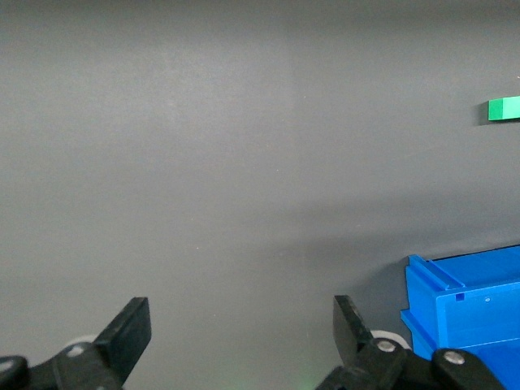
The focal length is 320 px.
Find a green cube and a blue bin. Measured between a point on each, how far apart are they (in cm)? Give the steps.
Green cube: at (504, 109), depth: about 54.0 cm
Blue bin: at (463, 296), depth: about 46.8 cm
Difference across the image: about 32.4 cm
Depth difference = 54.0 - 46.8 = 7.2 cm
Straight-line distance = sqrt(difference across the image^2 + depth difference^2) = sqrt(32.4^2 + 7.2^2) = 33.2 cm
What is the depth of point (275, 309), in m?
0.629
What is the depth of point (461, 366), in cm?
9.2
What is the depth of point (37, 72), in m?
0.541
